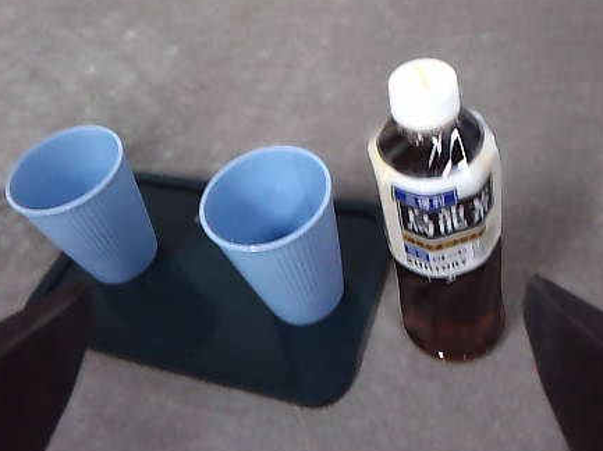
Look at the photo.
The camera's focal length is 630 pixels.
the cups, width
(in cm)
7.9 cm
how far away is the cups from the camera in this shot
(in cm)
41.4 cm
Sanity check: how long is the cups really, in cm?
12.1 cm
